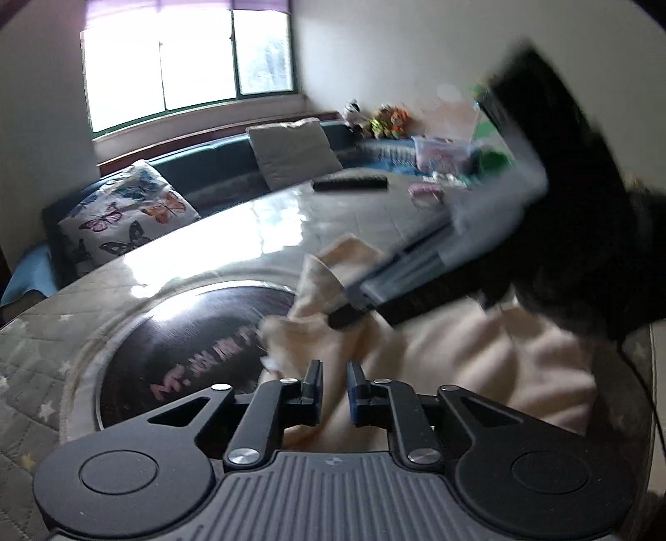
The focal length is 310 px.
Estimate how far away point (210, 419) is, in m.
0.075
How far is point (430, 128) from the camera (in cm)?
205.3
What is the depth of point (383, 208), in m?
0.517
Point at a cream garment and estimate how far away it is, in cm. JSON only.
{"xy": [479, 358], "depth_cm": 21.5}
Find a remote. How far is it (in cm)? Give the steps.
Pixel: (350, 183)
Opposite edges: (311, 185), (388, 182)
Span in pixels = sqrt((388 - 311)^2 + (185 - 182)^2) = 77 px
True span: about 16.5 cm
Distance from the camera = focal length * true span / span in pixels = 310 * 16.5 / 77 = 66.4 cm
